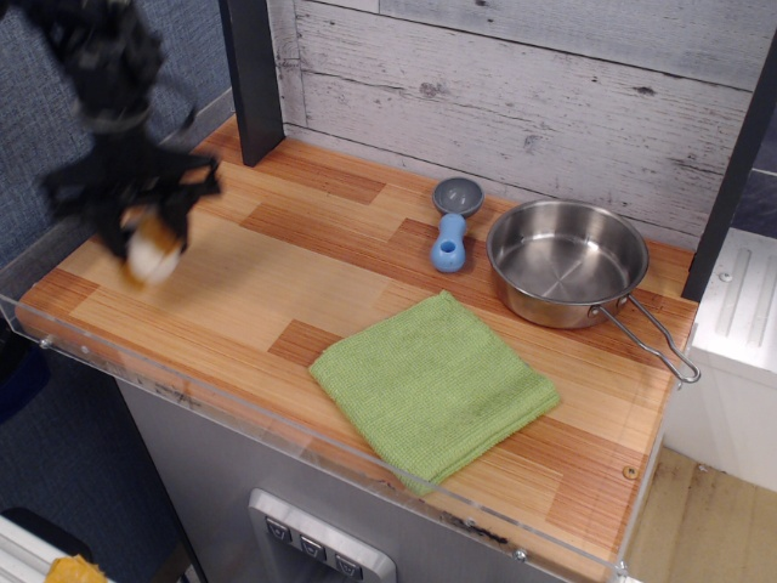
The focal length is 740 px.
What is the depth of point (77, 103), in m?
0.397
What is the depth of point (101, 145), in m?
0.404
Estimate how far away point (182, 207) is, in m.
0.449
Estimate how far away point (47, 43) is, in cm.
36.3
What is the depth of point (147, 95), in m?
0.406
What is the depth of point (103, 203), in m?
0.438
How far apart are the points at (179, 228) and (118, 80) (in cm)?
11.0
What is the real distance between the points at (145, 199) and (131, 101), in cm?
7.5
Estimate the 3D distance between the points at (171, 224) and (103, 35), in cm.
11.8
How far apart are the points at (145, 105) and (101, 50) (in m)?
0.037
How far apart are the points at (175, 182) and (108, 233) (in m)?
0.051
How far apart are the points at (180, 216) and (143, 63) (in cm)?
10.3
